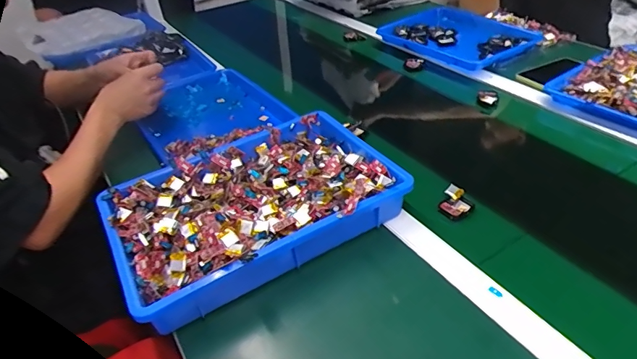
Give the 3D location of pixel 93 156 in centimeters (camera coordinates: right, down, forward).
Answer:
(-37.3, -3.8, 72.9)

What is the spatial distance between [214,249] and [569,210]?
1.156 metres

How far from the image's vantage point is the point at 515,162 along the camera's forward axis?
1.472m

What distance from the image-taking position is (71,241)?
0.757 metres

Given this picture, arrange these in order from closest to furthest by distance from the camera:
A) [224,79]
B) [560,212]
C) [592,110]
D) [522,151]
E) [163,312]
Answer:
[163,312] < [592,110] < [224,79] < [560,212] < [522,151]

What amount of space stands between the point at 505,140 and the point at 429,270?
38.80 inches

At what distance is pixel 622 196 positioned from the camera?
1.190 m

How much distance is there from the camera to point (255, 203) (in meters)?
0.612

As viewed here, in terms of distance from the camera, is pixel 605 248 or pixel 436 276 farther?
pixel 605 248

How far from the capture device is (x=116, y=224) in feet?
1.818

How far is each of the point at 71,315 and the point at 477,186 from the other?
127.4 centimetres

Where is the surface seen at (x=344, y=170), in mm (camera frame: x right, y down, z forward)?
(36, -13, 625)

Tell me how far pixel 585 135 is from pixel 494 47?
0.291 meters

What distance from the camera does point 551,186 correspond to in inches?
52.33

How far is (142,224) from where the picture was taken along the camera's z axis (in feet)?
1.776

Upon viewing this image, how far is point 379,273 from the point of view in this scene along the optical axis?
0.542 meters

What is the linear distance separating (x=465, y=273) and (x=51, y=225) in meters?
0.621

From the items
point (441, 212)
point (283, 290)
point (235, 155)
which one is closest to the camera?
point (283, 290)

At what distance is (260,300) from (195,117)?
0.485 metres

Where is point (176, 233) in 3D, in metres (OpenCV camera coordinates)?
(-0.171, 0.065, 0.534)

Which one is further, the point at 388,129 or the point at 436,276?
the point at 388,129

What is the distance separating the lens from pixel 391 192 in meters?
0.558

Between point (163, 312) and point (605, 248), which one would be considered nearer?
point (163, 312)
